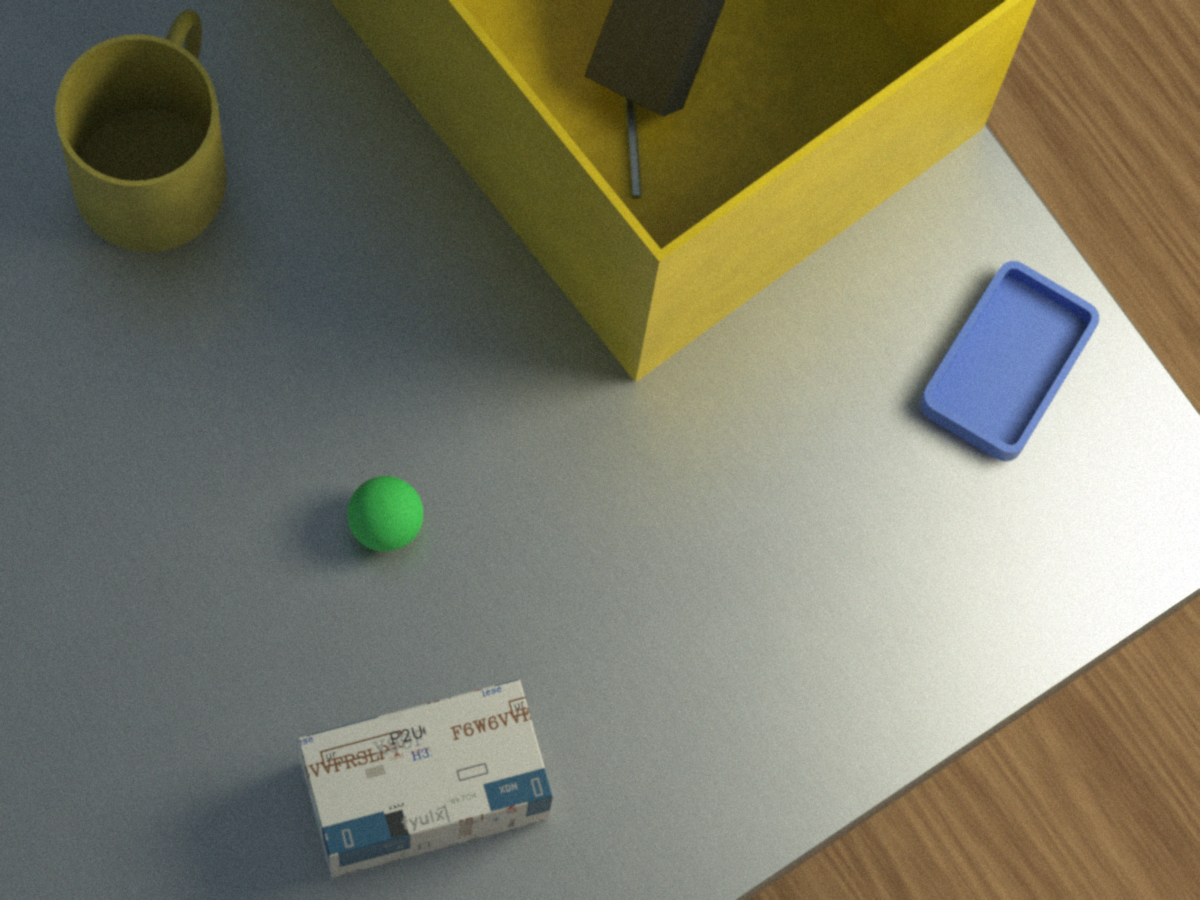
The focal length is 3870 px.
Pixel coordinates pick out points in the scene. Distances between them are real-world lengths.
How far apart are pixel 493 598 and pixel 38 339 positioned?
0.30 meters

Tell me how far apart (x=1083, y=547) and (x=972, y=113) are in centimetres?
25.7

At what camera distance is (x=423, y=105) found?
224.9 centimetres

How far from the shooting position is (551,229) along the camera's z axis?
2172 millimetres

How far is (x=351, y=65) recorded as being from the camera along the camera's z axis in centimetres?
227.3

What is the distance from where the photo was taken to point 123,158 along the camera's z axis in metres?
2.25

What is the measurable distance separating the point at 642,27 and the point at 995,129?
2.667ft

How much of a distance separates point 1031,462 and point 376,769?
0.43m

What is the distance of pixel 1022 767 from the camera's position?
9.355 ft

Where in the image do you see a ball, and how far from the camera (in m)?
(385, 513), 2.157 m

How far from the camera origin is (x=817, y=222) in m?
2.19

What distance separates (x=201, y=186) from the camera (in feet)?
7.14

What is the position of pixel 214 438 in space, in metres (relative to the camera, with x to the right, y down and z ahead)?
(-0.220, -0.007, 2.208)

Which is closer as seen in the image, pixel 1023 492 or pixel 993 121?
pixel 1023 492

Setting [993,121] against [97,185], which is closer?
[97,185]

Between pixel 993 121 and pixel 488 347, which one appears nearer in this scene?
pixel 488 347

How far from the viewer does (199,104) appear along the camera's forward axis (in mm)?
2209

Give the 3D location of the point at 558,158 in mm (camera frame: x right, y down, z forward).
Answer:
(-22, -155, 2062)
